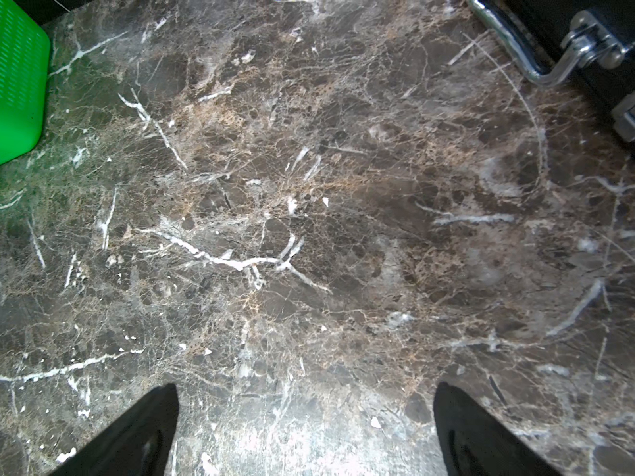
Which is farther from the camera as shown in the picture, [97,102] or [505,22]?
[97,102]

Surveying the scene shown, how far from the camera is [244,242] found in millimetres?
245

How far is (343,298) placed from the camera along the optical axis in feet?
0.69

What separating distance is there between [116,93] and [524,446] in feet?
1.59

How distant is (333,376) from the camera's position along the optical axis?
201 mm

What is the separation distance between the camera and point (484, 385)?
0.17 meters

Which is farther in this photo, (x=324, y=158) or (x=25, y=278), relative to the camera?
(x=25, y=278)

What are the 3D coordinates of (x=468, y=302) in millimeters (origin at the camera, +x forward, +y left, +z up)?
(184, -100, -40)

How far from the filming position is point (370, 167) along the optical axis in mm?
221

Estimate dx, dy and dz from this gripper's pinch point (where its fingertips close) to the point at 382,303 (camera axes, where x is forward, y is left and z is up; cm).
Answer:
(10.6, -5.3, 0.7)

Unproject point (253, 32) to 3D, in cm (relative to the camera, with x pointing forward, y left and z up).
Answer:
(28.6, 7.0, 20.5)

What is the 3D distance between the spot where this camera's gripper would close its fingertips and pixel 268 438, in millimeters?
153

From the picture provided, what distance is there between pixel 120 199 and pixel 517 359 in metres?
0.40

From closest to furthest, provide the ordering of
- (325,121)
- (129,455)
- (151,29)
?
(129,455), (325,121), (151,29)

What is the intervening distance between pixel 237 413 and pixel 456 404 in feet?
0.65

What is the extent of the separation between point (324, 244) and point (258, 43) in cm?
21.7

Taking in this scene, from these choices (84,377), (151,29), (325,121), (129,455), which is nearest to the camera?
(129,455)

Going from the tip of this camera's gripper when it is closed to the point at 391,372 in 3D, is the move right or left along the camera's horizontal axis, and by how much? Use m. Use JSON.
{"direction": "right", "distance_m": 0.057}

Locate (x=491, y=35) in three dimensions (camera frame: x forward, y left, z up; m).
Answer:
(0.210, -0.129, 0.141)

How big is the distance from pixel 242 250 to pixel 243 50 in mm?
204

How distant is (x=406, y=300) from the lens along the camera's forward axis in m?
0.20

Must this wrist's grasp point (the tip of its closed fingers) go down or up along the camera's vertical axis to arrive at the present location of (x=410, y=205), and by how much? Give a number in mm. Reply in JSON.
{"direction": "up", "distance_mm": 75}

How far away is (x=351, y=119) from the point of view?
23.3 cm

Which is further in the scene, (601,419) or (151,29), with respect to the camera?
(151,29)

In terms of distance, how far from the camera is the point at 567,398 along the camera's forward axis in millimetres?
161

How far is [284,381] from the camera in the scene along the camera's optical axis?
212 millimetres

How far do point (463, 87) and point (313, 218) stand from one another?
0.15 m
